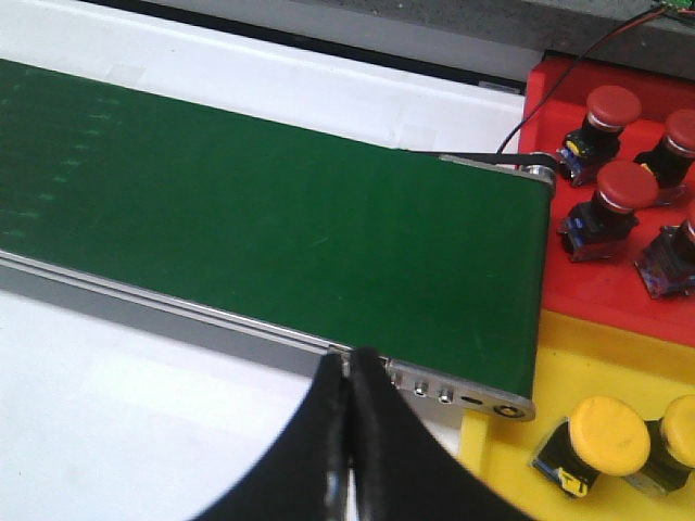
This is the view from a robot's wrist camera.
* **lateral and vertical gripper move to the yellow button at 609,436 (centimeters; positive means right and down):** +12.4, +10.6
* **three-part gripper move to the small red-capped push button at 614,105 (centimeters; use signs: + is right and down and forward):** +18.9, -3.1, +30.3
* **the red plastic tray at 602,292 separation from fingertips (centimeters):** 33.0
* **camera-to-yellow button at 609,436 distance (centimeters):** 26.0
